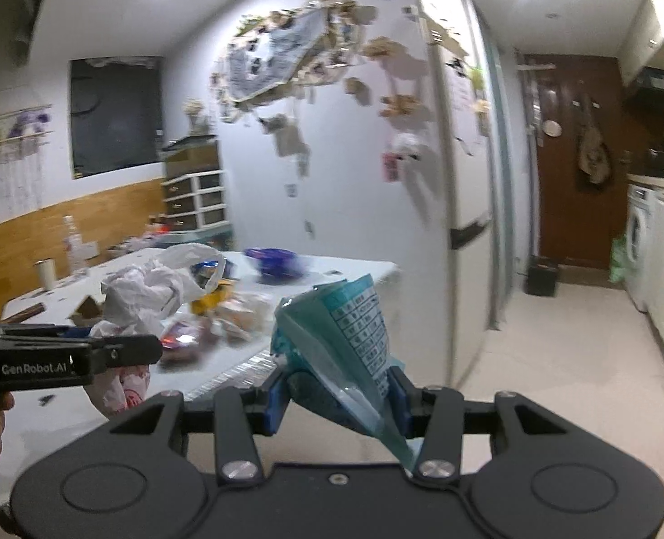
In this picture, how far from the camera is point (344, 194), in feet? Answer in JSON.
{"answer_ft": 4.1}

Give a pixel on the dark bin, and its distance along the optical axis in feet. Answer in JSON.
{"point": [543, 277], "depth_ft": 6.7}

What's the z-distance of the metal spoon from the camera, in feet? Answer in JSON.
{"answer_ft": null}

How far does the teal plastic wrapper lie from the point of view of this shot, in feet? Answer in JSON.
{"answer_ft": 0.4}

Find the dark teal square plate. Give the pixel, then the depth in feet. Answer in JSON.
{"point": null, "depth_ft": null}

